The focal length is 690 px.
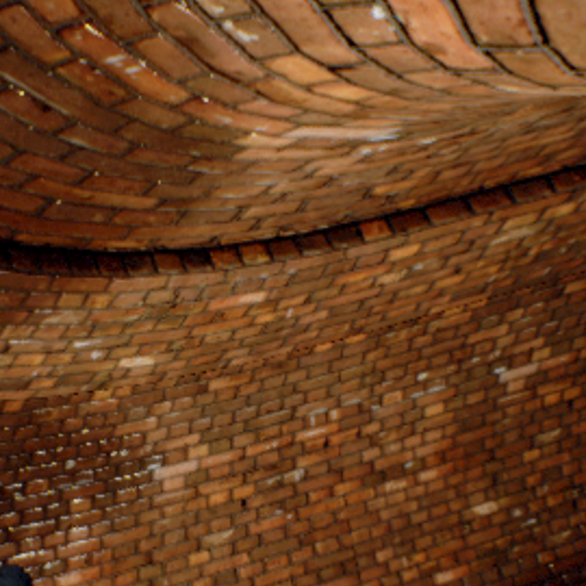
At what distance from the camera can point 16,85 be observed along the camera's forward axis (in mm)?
1412

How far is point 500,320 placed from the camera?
4006 millimetres

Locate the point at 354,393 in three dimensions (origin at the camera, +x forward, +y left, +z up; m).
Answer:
(3.91, -0.33, -0.58)

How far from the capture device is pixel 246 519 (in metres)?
3.96

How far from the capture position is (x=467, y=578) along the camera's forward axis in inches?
177

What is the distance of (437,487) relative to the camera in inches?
173

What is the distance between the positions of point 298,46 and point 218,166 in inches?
28.4

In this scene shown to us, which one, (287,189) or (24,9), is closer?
(24,9)

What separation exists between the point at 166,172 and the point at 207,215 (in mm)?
397

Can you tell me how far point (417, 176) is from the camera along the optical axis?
2527mm

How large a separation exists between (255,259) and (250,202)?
294mm

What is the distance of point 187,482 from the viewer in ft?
12.1

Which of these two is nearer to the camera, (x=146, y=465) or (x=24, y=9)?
(x=24, y=9)

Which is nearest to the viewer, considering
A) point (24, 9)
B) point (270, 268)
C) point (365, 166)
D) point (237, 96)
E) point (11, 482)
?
point (24, 9)

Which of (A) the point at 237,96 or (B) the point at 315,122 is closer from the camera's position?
(A) the point at 237,96

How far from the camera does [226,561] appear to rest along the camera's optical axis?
156 inches

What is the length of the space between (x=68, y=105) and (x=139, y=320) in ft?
3.71

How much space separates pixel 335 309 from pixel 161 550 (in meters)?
1.81

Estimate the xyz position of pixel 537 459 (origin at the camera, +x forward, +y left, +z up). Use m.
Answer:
(4.62, -1.57, -1.11)

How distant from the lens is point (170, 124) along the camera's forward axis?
1.58m

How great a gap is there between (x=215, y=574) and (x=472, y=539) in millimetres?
1735

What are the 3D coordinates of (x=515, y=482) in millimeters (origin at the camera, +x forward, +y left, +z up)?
(4592, -1440, -1269)

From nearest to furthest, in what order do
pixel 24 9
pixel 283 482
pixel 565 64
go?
pixel 565 64 < pixel 24 9 < pixel 283 482
